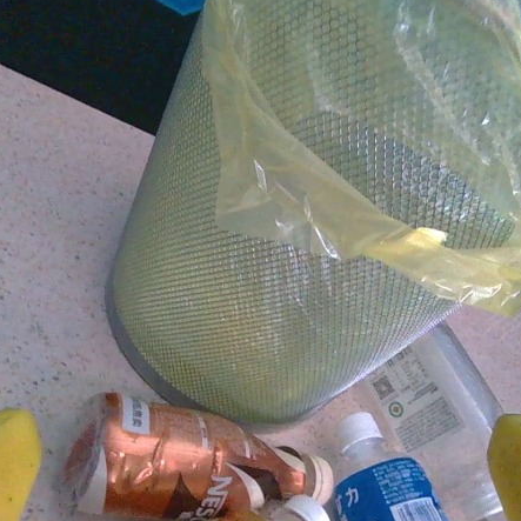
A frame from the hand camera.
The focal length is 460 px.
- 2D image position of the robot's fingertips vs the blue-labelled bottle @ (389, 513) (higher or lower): higher
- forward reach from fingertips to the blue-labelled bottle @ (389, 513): 0.110m
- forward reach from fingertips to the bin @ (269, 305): 0.135m
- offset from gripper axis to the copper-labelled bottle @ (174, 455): 0.043m left / 0.111m down
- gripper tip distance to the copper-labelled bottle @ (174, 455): 0.148m
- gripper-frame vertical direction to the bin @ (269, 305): down
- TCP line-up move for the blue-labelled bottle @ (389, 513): 0.077m right / 0.182m down
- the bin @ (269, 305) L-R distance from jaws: 0.003m right
